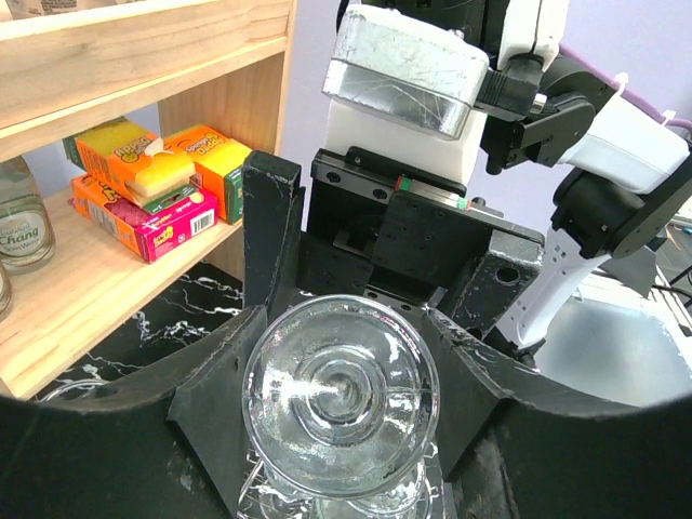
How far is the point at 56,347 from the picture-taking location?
38.6cm

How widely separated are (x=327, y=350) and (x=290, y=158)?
0.708 meters

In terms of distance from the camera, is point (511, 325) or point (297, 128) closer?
point (511, 325)

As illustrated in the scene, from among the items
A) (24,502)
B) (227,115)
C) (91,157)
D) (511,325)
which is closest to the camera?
(24,502)

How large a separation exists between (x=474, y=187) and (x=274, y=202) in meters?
0.761

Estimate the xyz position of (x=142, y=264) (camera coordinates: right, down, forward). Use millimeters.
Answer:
(-232, 1, 473)

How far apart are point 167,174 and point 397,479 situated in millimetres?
436

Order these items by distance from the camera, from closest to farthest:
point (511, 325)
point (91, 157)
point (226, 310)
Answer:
point (91, 157), point (511, 325), point (226, 310)

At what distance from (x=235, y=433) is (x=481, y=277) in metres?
0.104

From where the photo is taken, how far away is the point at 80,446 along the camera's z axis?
0.048m

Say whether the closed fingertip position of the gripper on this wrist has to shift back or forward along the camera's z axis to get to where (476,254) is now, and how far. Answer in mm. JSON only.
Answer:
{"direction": "forward", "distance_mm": 20}

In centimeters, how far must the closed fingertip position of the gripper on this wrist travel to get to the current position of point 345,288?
7.3

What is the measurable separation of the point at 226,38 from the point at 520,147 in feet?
0.939

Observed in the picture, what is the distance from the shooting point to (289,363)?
0.122m

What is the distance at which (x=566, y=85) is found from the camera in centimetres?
23.7

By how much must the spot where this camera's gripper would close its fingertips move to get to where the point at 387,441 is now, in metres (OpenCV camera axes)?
(0.013, 0.030, -0.032)

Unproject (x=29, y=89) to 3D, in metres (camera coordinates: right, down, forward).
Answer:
(-0.193, -0.106, 0.253)

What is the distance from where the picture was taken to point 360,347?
12.4 centimetres

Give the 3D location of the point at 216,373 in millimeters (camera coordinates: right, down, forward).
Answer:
(-28, 23, 89)

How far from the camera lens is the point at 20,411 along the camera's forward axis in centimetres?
3.9

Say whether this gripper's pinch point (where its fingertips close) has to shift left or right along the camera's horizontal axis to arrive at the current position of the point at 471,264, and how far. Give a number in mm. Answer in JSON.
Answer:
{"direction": "right", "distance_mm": 52}

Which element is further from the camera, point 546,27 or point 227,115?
point 227,115

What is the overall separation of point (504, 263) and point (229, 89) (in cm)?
48.3

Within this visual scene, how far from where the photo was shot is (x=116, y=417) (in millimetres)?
50

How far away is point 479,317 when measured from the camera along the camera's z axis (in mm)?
174

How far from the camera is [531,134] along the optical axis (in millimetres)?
231

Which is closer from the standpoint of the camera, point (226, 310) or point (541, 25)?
point (541, 25)
